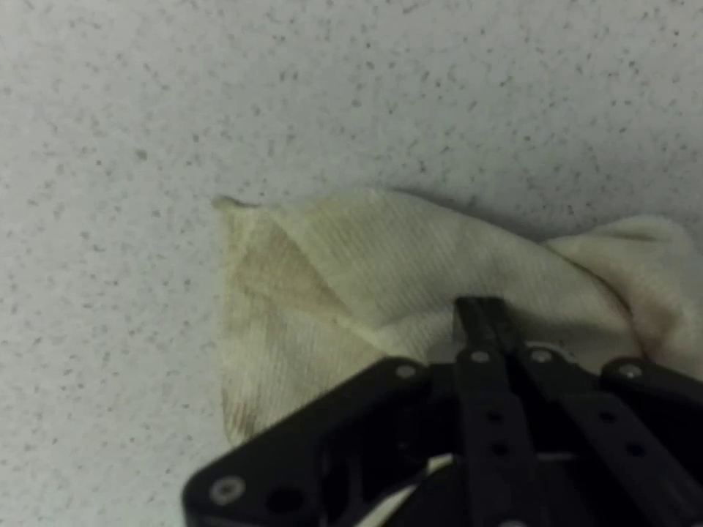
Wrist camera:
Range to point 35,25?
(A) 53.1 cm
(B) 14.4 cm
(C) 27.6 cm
B

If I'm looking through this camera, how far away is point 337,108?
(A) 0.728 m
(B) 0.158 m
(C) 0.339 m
B

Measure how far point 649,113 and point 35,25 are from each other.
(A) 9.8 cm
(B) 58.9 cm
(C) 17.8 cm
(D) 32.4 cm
C

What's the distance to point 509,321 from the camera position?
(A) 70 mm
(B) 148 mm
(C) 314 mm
B

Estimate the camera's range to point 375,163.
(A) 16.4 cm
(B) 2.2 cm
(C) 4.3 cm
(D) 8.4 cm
A

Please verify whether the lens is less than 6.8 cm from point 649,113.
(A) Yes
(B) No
B

